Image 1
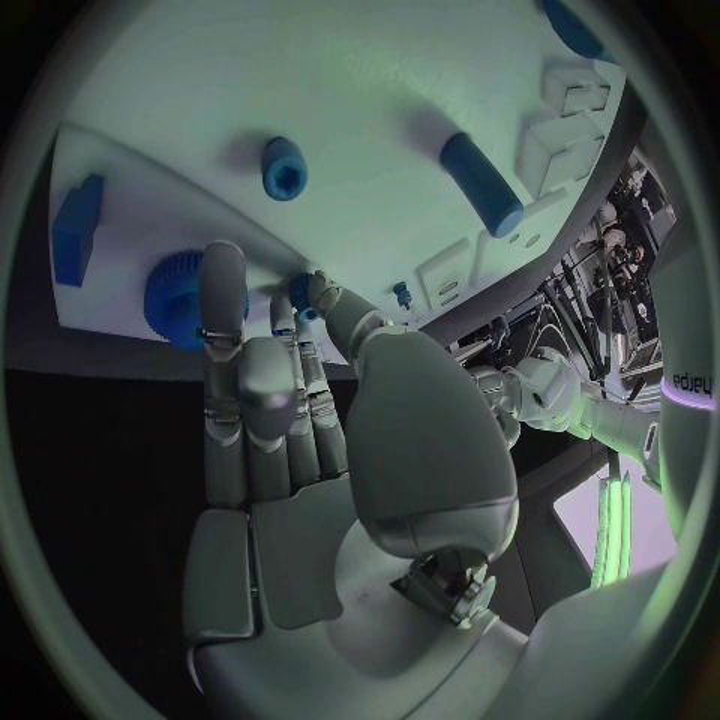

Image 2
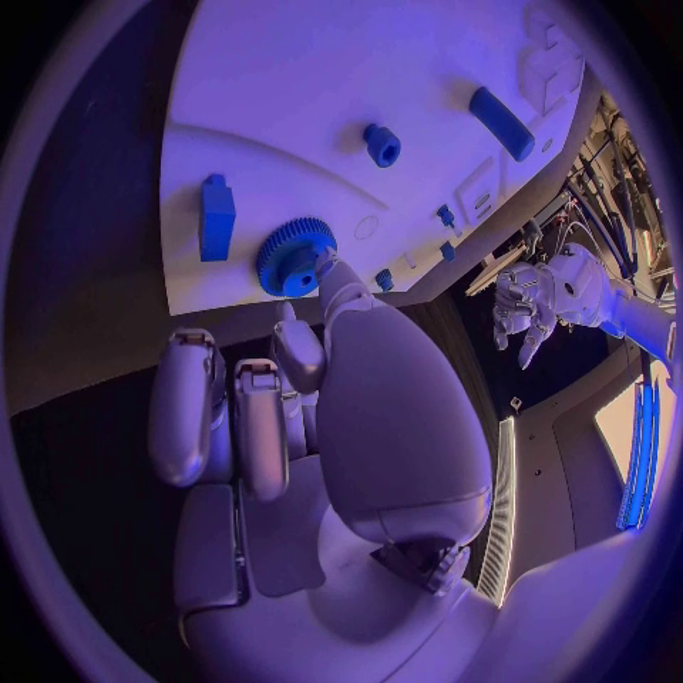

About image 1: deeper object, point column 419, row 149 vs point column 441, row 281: point column 441, row 281
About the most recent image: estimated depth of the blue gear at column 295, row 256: 117 millimetres
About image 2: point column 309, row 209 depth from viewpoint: 108 millimetres
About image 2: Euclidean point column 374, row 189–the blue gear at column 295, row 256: 62 millimetres
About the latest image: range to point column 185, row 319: 130 millimetres
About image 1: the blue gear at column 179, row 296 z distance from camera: 76 millimetres
